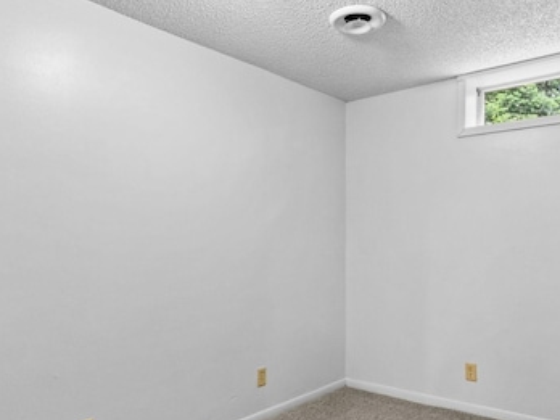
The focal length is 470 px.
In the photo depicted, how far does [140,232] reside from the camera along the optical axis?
7.85ft

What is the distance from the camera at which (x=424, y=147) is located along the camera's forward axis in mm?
3168

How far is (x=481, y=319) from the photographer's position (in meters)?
2.83

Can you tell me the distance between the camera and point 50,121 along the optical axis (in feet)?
7.00

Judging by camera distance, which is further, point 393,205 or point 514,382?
point 393,205

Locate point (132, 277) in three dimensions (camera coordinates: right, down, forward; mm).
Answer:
(-691, 332, 2344)

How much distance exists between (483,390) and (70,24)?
9.73 ft

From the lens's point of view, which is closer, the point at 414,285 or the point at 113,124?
the point at 113,124

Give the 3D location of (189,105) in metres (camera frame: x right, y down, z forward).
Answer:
(-0.47, -0.55, 2.64)

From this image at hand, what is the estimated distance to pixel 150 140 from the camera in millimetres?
2462

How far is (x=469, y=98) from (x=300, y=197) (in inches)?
50.1

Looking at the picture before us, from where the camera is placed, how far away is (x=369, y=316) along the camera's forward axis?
3388 millimetres

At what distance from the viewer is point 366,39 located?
8.20 feet

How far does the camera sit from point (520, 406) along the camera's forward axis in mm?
2630

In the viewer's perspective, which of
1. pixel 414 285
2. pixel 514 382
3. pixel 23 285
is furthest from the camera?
pixel 414 285

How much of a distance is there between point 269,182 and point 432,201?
1.10m

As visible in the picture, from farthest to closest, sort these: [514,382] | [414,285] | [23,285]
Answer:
[414,285] > [514,382] > [23,285]

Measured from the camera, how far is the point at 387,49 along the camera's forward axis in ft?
8.58

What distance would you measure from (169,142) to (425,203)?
66.6 inches

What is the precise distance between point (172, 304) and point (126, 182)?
2.15 ft

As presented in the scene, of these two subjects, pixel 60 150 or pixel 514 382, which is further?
pixel 514 382

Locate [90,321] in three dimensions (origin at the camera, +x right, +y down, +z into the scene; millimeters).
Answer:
(-829, 502, 2186)

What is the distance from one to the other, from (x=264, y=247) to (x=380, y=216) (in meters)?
0.93
